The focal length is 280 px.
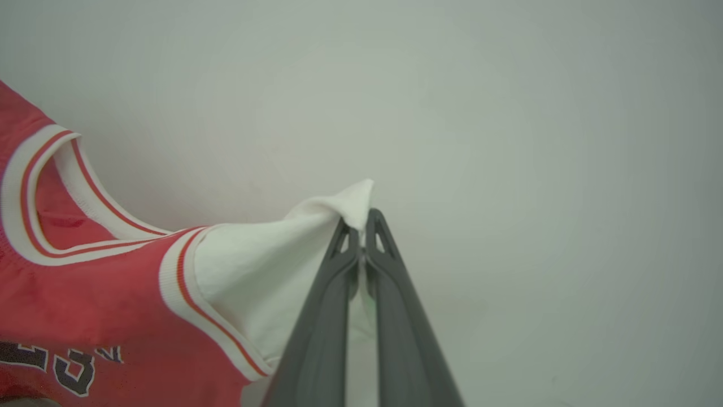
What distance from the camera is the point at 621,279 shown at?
11.61 inches

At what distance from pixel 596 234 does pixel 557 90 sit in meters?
0.158

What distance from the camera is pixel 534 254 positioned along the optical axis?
0.295 m

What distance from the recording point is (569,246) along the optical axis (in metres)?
0.290

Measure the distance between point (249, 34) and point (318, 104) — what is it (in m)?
0.092

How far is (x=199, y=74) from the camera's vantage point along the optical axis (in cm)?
27.2

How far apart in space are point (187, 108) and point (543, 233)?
1.298 ft

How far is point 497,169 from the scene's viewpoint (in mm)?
274

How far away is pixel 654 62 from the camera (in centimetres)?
21.8

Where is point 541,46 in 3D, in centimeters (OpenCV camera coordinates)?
(15.7, -13.3, 23.3)

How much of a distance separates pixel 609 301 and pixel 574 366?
10.2 centimetres

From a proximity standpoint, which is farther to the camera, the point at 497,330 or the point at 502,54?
the point at 497,330

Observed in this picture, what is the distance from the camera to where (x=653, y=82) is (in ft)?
0.732

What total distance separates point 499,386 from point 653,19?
0.428 metres

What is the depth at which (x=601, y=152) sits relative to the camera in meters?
0.258

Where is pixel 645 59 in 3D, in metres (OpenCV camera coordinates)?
(0.241, -0.119, 0.219)

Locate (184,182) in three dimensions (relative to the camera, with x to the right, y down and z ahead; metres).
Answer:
(-0.199, -0.020, 0.309)

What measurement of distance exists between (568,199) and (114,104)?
49.1cm

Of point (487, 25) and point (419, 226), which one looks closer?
point (487, 25)

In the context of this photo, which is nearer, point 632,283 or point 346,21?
point 346,21

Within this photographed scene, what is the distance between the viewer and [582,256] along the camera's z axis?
0.957ft
